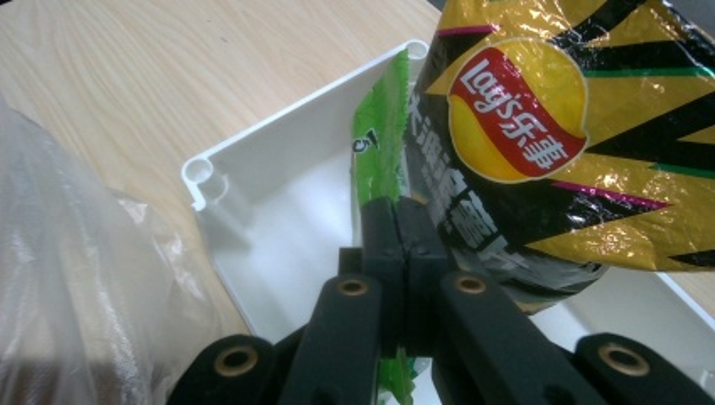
Seen from the camera, pixel (599, 91) lies at a depth of 12.5 cm.
The depth of pixel (275, 51) is 37.0 cm.
The segment joining pixel (599, 91) and pixel (275, 51) has a length of 31.8 cm.
